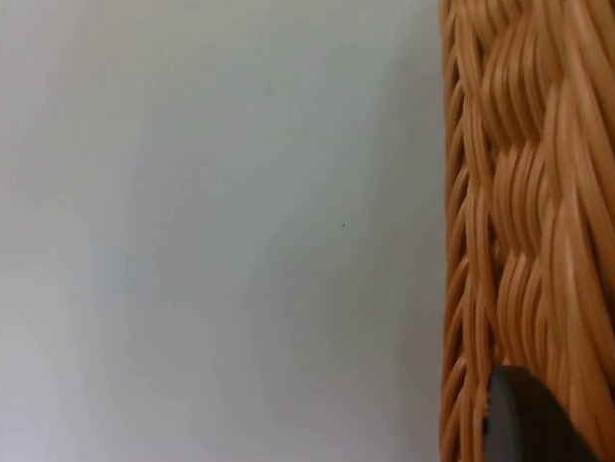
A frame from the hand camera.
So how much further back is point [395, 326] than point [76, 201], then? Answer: 6.8 cm behind.
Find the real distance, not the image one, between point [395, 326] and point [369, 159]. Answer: Just about 9.2 cm.
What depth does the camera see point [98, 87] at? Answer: Close to 27.0 cm.
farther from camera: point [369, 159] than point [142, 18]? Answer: yes
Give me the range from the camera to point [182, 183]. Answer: 28.2 cm from the camera.
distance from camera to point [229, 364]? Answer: I'd say 28.2 cm.
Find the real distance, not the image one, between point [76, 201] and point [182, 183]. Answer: It's about 4.7 cm.
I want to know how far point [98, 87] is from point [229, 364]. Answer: Estimated: 13.7 cm.
